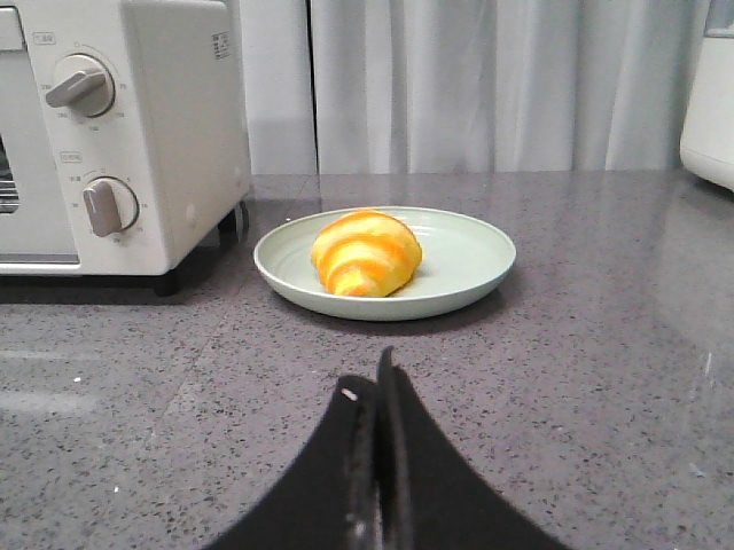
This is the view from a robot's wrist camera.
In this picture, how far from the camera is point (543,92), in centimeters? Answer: 71.4cm
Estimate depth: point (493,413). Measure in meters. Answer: 0.285m
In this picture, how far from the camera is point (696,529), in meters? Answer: 0.218m
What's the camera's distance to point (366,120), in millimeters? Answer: 747mm
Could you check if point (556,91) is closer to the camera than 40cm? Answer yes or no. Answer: no
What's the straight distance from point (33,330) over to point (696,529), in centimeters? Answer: 38.5cm
